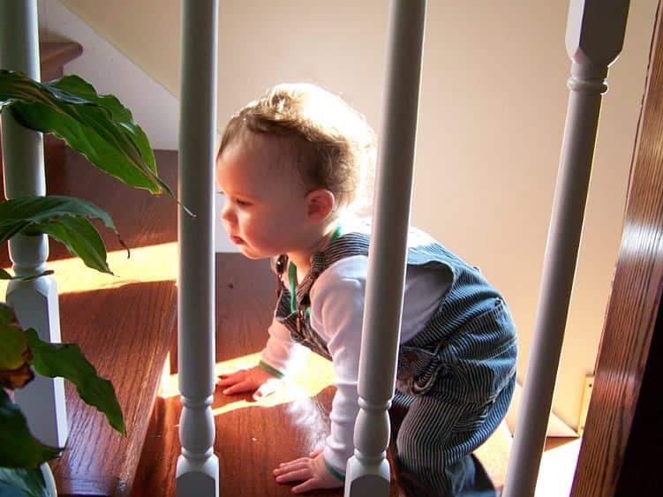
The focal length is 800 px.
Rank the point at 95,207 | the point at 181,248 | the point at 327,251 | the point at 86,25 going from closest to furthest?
the point at 95,207
the point at 181,248
the point at 327,251
the point at 86,25

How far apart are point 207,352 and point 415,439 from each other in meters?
0.61

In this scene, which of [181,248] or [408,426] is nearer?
[181,248]

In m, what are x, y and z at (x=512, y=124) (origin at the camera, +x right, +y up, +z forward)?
(0.45, 0.31, 1.99)

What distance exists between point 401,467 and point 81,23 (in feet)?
3.96

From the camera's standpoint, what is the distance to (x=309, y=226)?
119 cm

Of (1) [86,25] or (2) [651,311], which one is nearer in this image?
(2) [651,311]

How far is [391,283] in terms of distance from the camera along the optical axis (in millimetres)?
718

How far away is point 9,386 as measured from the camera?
46 centimetres

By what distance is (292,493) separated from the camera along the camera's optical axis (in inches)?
41.7

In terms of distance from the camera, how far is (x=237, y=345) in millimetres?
1442

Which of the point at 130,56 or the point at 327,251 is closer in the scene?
the point at 327,251

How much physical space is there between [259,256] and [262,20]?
82 cm

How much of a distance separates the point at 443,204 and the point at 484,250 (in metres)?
0.17

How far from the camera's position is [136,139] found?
614 mm

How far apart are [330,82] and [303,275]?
2.60 feet

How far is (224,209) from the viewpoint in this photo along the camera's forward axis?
1205 millimetres

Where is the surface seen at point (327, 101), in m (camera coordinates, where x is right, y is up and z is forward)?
(-0.01, 0.21, 1.17)

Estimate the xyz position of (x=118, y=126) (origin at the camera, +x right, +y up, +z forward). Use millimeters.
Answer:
(-153, 88, 576)

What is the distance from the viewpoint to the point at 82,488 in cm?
78

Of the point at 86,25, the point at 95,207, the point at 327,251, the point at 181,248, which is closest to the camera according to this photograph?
the point at 95,207

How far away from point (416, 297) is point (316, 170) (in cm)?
25

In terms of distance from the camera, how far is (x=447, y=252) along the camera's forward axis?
1299 millimetres
